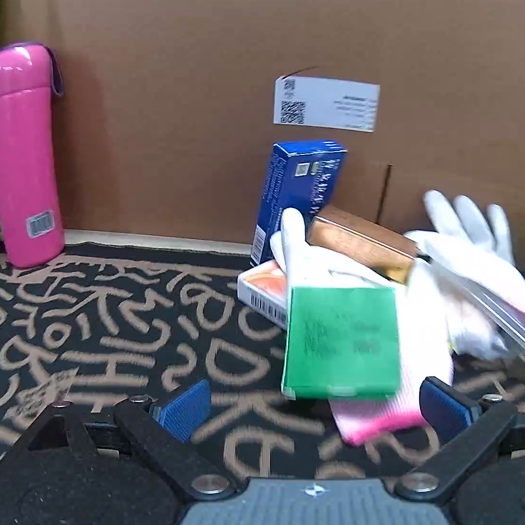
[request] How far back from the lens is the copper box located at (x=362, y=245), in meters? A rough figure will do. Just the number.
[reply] 0.26
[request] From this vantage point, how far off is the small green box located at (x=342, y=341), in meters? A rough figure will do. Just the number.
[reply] 0.18
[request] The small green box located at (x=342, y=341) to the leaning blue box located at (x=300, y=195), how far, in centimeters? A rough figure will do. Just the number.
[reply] 12
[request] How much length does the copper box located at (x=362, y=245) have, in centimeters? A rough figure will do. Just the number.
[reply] 8
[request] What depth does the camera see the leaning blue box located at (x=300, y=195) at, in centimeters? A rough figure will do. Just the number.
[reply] 25
